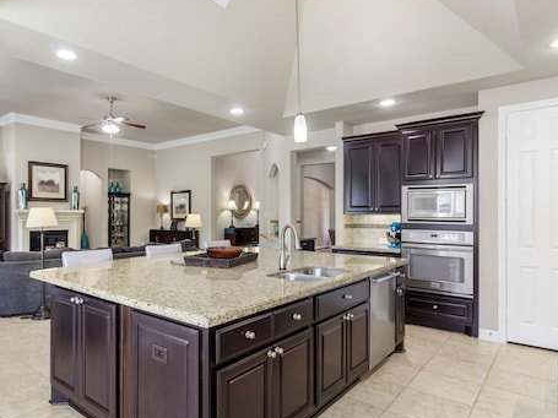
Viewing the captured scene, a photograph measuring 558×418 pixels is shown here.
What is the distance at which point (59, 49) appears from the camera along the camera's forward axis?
9.08 feet

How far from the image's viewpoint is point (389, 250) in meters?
4.90

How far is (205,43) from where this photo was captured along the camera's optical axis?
10.8 ft

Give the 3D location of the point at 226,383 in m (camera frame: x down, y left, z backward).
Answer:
(0.79, 0.24, -1.66)

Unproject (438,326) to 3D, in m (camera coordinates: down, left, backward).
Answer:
(1.36, -1.81, -4.54)

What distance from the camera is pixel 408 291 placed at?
4722 millimetres

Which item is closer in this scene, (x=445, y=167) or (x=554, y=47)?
(x=554, y=47)

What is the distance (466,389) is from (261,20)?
3.51 metres

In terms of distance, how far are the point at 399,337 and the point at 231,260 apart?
1843mm

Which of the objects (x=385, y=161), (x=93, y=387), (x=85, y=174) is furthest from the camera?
(x=85, y=174)

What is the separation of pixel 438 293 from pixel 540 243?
1.10 metres

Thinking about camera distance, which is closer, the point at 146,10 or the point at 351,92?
the point at 146,10

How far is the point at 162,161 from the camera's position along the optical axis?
33.5 ft

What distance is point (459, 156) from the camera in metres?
4.40

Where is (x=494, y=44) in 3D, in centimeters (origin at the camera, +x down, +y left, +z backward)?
(-142, -184, -351)

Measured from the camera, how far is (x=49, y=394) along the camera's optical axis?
2.58m

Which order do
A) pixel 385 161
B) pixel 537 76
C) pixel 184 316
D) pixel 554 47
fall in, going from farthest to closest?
pixel 385 161 > pixel 537 76 > pixel 554 47 > pixel 184 316

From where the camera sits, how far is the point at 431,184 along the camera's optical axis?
457 centimetres

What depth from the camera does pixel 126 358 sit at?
1909mm

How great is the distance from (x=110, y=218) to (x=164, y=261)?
7.06 metres

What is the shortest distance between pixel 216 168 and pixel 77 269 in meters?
6.96

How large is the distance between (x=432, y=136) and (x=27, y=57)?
4177mm
